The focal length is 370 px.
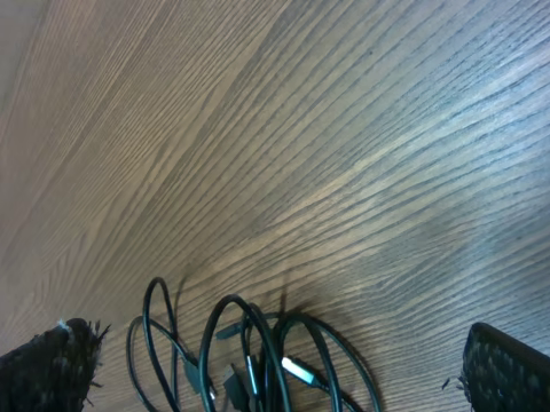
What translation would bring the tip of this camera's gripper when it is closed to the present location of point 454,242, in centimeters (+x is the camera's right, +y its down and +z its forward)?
(10.1, -1.4, 11.6)

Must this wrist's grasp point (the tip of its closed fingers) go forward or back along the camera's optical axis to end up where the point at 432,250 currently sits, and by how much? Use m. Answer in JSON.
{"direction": "forward", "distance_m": 0.124}

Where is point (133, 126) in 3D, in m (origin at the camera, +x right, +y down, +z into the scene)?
(-0.140, -0.079, 0.371)

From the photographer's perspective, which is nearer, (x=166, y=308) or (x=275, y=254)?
(x=275, y=254)

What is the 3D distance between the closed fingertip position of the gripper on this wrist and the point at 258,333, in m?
0.221

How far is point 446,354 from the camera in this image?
0.220m

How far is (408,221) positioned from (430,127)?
0.057m

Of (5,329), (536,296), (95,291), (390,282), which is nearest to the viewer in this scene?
(536,296)

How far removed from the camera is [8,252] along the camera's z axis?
585 mm

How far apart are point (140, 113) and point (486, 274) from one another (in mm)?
322

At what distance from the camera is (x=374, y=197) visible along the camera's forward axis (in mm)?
236

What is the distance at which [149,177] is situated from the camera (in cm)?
36.5

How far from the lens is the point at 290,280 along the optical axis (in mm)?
281

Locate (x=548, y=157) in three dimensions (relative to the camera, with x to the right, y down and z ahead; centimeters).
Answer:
(13.8, -2.5, 18.1)

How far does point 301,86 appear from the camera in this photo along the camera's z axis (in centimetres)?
25.8

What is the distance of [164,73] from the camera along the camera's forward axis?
1.109 ft

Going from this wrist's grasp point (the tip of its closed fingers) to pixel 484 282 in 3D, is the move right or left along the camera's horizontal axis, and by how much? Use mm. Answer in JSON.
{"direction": "right", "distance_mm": 115}

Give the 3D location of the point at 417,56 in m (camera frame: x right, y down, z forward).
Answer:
(0.083, -0.087, 0.213)

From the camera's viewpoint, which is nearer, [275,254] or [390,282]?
[390,282]

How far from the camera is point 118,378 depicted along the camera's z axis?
0.434 m

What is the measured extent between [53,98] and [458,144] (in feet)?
1.516

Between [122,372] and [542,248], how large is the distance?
430 mm

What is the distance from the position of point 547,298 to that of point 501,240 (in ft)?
0.117

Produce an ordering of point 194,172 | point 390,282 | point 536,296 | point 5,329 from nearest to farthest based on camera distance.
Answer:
1. point 536,296
2. point 390,282
3. point 194,172
4. point 5,329

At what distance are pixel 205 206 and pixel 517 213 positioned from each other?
0.230 m

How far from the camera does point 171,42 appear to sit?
329 mm

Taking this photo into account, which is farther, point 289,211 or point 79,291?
point 79,291
